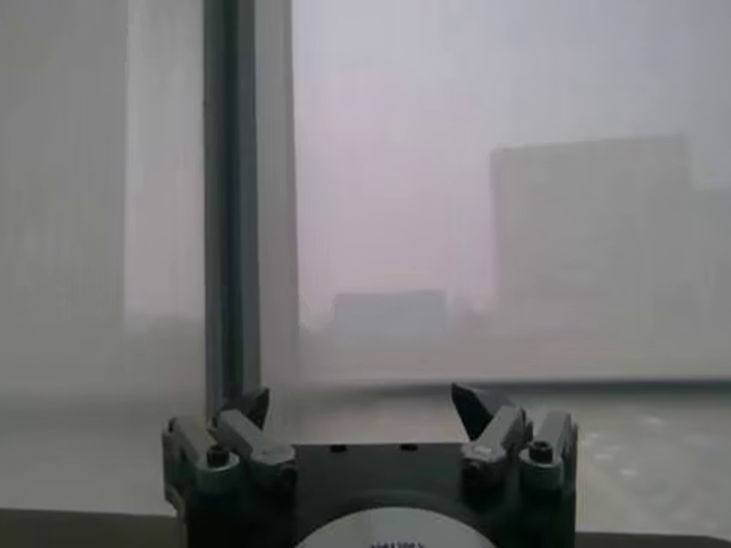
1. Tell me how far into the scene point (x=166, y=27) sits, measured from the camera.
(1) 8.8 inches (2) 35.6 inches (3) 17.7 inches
2
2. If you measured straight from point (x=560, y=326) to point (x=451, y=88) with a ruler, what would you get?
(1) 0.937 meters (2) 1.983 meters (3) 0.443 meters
3
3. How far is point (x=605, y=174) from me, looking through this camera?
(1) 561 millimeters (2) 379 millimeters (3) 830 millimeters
3
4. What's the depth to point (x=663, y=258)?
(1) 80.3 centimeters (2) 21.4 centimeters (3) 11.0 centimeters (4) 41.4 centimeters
1
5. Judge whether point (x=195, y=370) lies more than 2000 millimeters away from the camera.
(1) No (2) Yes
1
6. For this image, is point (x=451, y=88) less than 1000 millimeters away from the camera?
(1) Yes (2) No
1
